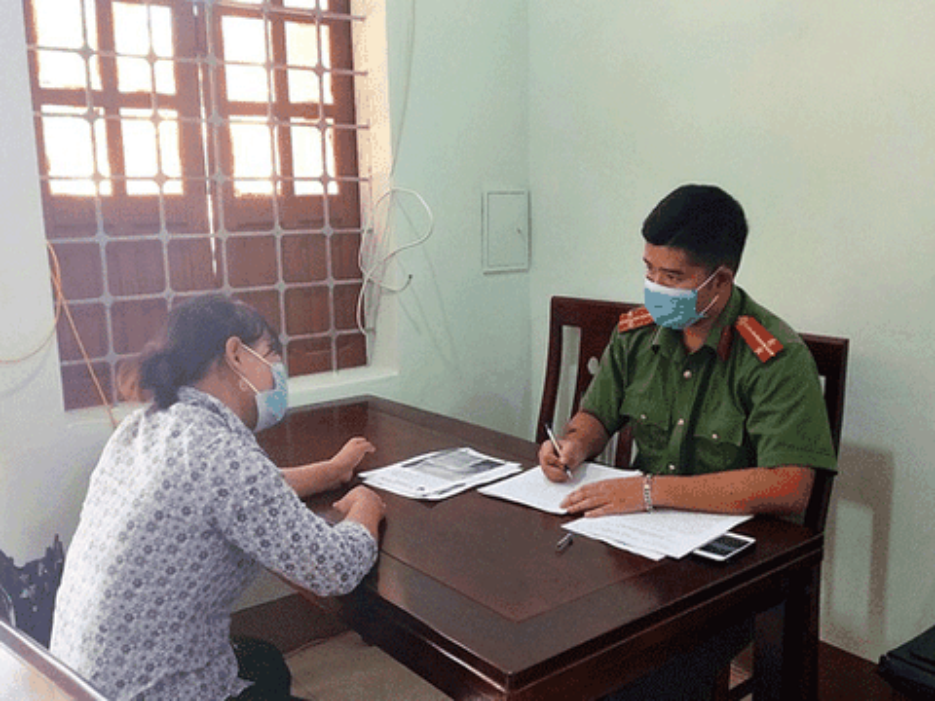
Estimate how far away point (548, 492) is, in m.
1.541
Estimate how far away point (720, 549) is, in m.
1.242
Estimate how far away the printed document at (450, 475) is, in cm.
162.8
